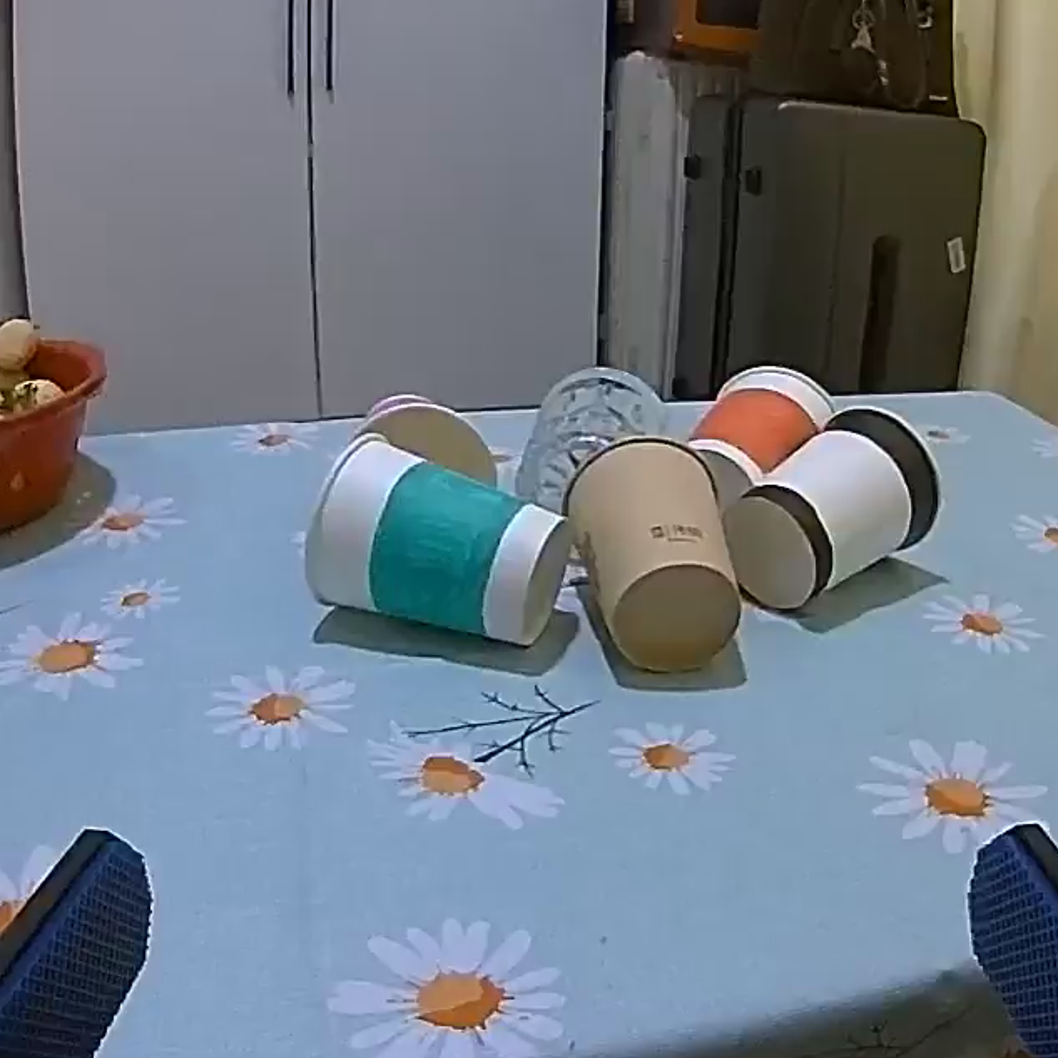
**Question:** If the orange-banded cup at [761, 420] had been mistakenly moved to exactly where the teal-banded cup at [432, 547] is, which way would it need to go back in the image, left or right?
**Answer:** right

**Question:** Suppose the robot spins its wrist half a turn around the camera's viewing axis. Would the teal-banded cup at [432, 547] then appear left or right of the orange-banded cup at [761, 420]?
**Answer:** right

